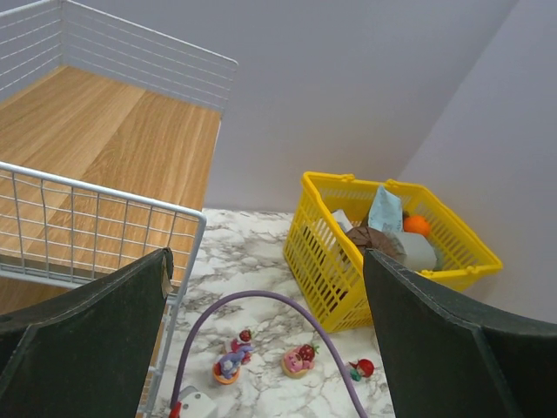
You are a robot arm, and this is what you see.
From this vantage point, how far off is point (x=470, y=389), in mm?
Depth: 66mm.
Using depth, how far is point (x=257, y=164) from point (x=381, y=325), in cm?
Around 82.2cm, point to point.
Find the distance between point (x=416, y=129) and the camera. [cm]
102.8cm, roughly.
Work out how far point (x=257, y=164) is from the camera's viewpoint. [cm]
Looks like 92.1cm.
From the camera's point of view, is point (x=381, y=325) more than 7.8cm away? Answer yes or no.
yes
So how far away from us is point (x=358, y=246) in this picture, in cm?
Point (x=358, y=246) sits about 67.7cm away.
